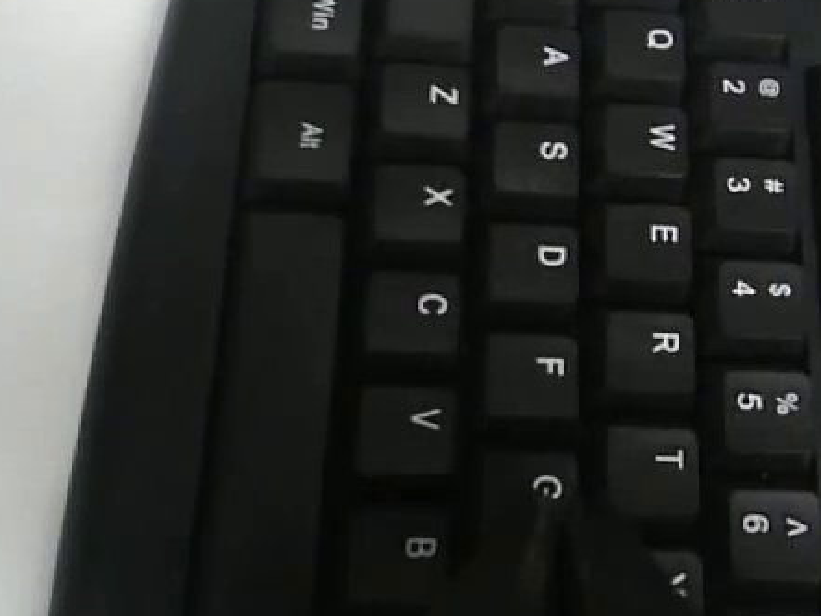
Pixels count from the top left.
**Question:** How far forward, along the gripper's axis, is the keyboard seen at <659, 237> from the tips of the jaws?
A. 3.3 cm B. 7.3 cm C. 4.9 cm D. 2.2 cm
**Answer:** C

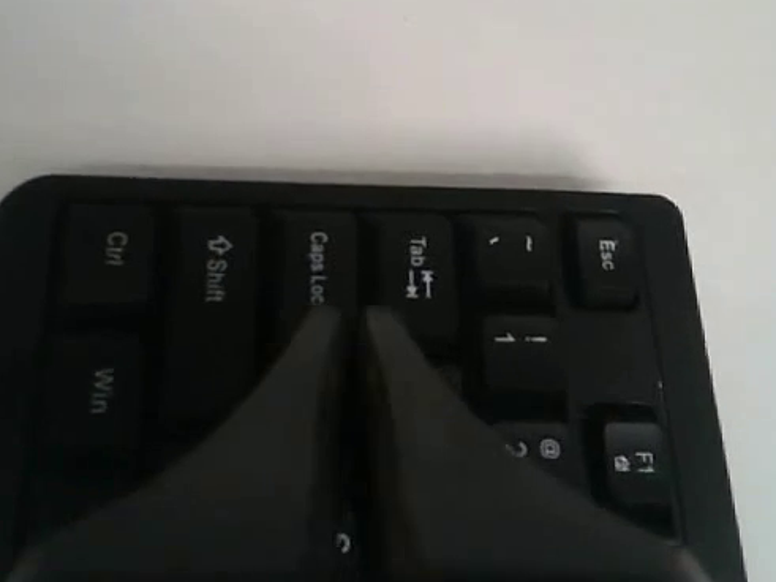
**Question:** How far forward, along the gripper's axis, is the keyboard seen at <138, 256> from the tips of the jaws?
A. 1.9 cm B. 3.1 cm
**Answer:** B

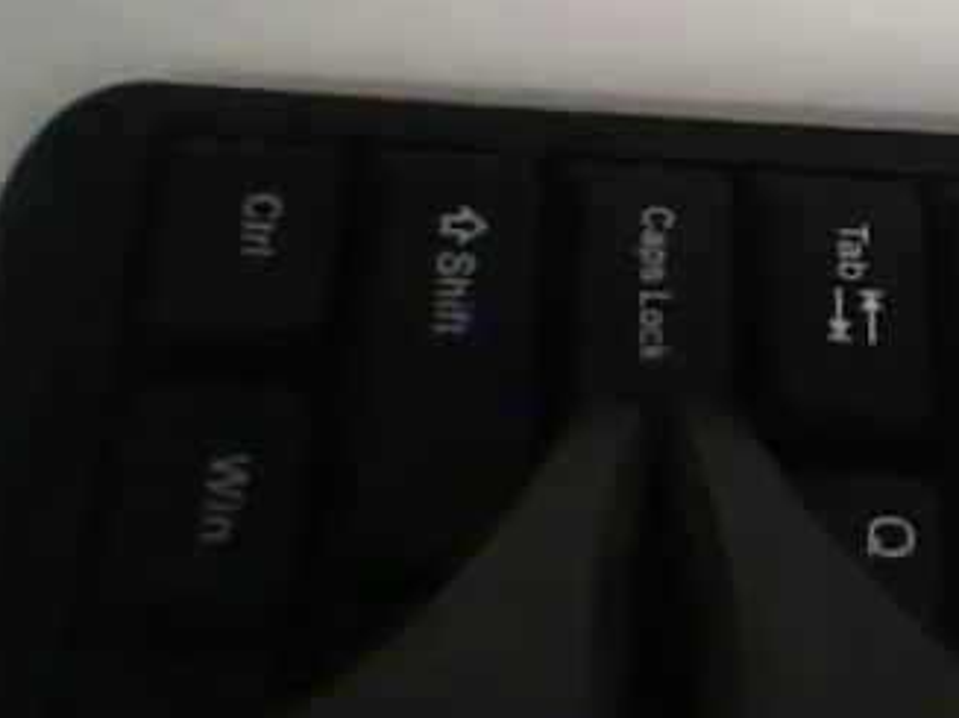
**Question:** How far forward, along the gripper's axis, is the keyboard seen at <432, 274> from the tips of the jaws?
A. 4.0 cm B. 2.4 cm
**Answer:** B

